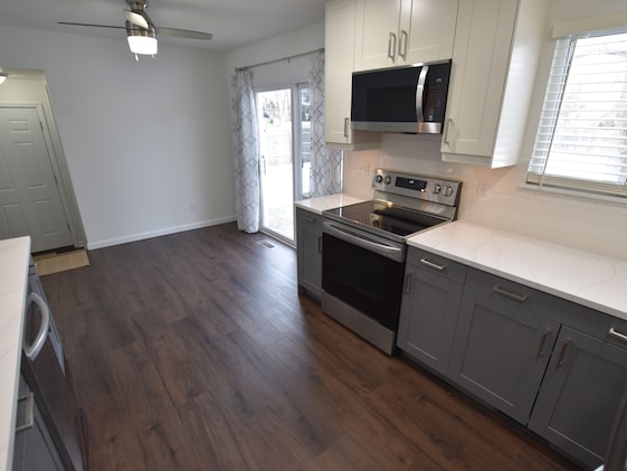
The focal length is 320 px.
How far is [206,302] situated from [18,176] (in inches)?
121

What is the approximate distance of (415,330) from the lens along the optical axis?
2.10m

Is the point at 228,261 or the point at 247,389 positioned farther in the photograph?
the point at 228,261

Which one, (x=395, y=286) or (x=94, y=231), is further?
(x=94, y=231)

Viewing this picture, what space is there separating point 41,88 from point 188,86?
1.66 metres

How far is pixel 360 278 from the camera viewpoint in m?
2.40

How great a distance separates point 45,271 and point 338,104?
3740mm

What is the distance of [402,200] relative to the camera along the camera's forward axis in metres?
2.61

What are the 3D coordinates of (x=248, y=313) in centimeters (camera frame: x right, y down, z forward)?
(-58, 70, 288)

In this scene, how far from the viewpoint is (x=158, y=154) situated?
4475 mm

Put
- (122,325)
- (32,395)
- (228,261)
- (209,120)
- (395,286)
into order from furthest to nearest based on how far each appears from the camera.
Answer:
(209,120), (228,261), (122,325), (395,286), (32,395)

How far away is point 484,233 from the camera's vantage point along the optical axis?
6.83 ft

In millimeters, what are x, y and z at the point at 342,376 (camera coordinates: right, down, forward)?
(200, 961, 2171)

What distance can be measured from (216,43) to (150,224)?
2580mm

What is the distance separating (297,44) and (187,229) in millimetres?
3075

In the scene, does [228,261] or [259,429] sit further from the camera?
[228,261]

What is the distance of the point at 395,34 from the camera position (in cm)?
205

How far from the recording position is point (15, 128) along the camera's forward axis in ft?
12.8

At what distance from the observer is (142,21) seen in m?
2.32

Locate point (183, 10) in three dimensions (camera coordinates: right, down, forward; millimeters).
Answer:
(-1095, -1903, 2756)

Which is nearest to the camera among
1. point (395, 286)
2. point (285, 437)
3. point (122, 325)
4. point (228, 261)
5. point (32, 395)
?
point (32, 395)

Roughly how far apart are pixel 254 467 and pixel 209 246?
3.12 meters

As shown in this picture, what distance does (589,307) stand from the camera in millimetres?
1326
